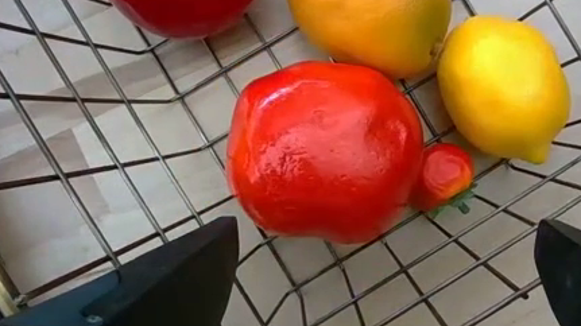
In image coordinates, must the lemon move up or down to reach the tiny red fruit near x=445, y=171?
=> down
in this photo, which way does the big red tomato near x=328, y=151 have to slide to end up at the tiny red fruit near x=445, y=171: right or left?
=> right
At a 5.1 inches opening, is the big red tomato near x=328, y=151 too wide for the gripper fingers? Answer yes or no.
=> no
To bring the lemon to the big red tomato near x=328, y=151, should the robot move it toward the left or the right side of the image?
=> left
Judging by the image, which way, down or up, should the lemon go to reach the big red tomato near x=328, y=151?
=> down
